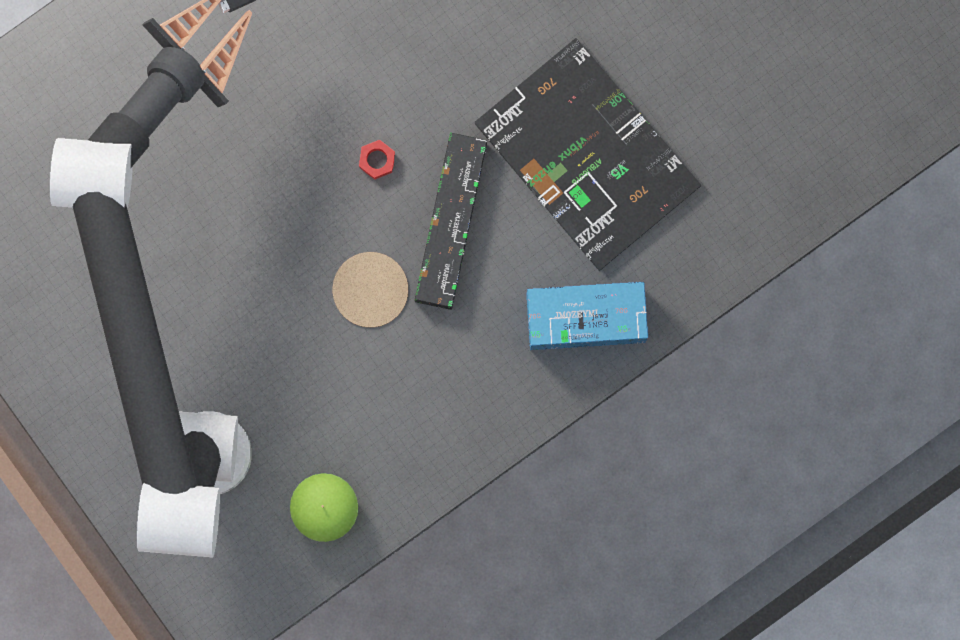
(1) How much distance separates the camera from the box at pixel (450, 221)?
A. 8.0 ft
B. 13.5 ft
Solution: B.
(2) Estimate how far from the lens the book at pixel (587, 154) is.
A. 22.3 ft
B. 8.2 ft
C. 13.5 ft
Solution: C.
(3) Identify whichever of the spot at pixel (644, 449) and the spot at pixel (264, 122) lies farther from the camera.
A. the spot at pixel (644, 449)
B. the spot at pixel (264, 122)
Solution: A.
